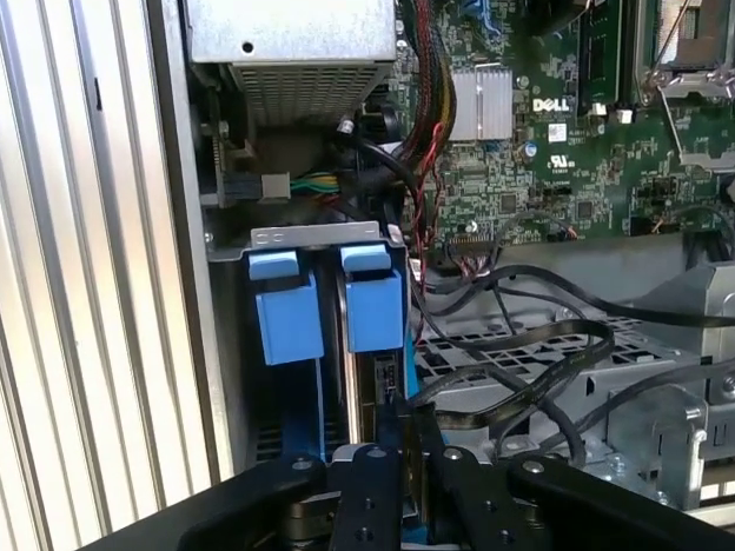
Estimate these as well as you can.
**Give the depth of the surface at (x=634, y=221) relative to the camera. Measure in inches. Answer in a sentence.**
In camera coordinates, the surface at (x=634, y=221) has a depth of 13.1 in.

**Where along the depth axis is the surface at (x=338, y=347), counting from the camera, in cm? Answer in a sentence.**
Measured from the camera, the surface at (x=338, y=347) is 17.9 cm away.

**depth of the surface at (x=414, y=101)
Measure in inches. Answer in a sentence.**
The z-distance from the camera to the surface at (x=414, y=101) is 11.4 in.

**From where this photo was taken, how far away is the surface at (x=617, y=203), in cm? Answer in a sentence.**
The range from the camera to the surface at (x=617, y=203) is 33.2 cm.

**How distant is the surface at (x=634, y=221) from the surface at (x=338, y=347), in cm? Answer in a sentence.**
Taking depth into account, the surface at (x=338, y=347) and the surface at (x=634, y=221) are 26.4 cm apart.

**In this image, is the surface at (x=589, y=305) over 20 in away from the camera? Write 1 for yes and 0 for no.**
0

